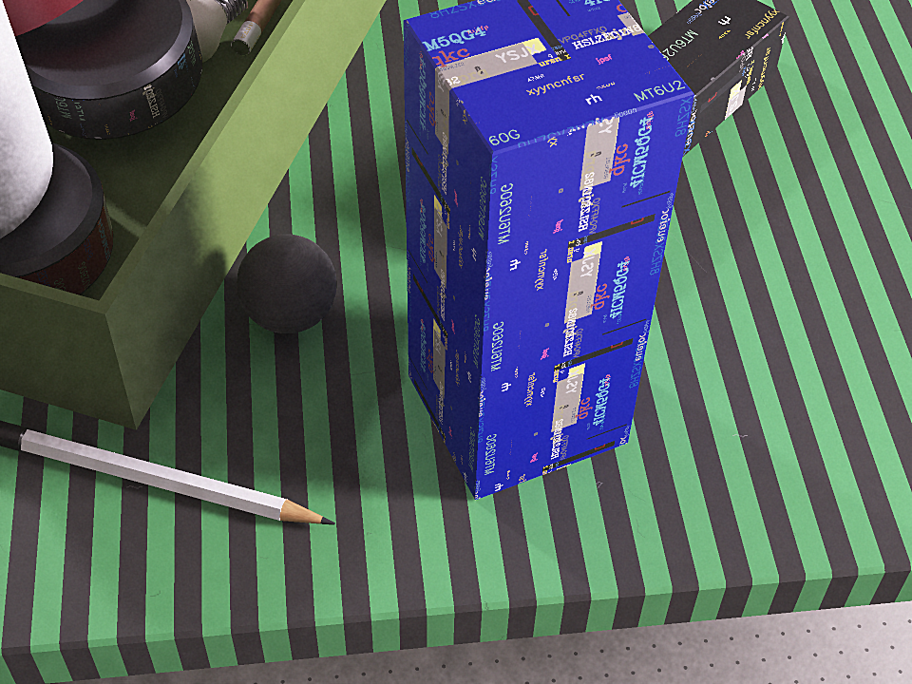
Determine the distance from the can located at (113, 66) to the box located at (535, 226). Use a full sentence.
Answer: A straight line from the can located at (113, 66) to the box located at (535, 226) would be 274mm long.
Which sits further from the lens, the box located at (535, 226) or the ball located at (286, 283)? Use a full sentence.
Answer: In this photo, of the ball located at (286, 283) and the box located at (535, 226), the more distant one is the ball.
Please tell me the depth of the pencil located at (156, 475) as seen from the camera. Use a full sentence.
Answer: The pencil located at (156, 475) lies at roughly 578mm from the camera.
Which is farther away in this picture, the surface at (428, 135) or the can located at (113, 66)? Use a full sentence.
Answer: Comparing how far the surface at (428, 135) and the can located at (113, 66) are from the camera, the farther is the can located at (113, 66).
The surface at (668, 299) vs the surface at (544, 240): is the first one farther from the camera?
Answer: yes
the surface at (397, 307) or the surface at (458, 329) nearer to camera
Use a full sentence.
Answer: In the depth comparison of the surface at (397, 307) and the surface at (458, 329), the closer one is the surface at (458, 329).
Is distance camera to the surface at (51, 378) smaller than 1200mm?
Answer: yes
